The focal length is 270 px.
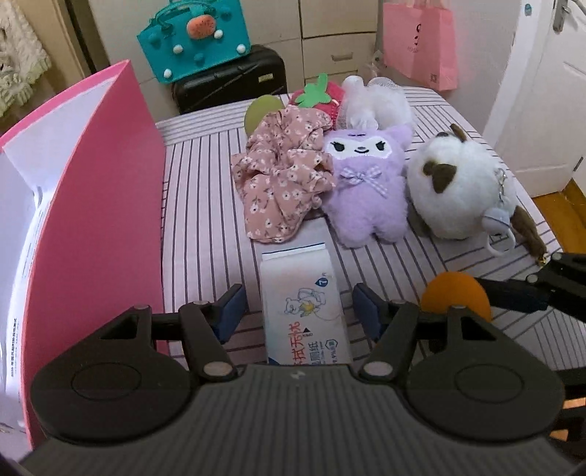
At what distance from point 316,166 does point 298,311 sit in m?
0.086

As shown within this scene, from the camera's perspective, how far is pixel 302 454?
0.033 meters

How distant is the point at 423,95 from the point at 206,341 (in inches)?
14.34

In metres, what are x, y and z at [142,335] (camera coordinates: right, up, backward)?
(-0.046, -0.033, -0.069)

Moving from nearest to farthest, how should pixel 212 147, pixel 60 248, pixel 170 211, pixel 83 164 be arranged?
pixel 60 248 → pixel 83 164 → pixel 170 211 → pixel 212 147

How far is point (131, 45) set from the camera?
2.034ft

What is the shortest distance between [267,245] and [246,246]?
0.015m

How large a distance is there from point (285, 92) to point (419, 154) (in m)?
0.749

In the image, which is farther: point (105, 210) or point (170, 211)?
point (170, 211)

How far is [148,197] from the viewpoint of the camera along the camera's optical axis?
18.2 centimetres

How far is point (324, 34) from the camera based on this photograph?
0.854 metres

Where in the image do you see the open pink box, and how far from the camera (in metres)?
(106, 205), 0.117 metres

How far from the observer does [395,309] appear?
0.103m

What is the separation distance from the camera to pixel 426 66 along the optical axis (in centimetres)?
63.7

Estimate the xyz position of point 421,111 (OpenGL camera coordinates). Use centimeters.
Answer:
(14.7, 13.6, -27.7)

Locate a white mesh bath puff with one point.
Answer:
(374,106)

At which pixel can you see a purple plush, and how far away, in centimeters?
(366, 190), 16.6 centimeters

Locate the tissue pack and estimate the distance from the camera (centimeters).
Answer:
(306, 311), 13.5 centimeters

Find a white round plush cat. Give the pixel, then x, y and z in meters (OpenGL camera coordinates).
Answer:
(462, 194), at (0.094, 0.018, -0.134)

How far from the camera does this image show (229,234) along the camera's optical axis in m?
0.191

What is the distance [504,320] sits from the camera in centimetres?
13.6

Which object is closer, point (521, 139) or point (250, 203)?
point (250, 203)

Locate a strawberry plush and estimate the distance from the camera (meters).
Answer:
(322, 97), 0.226 meters
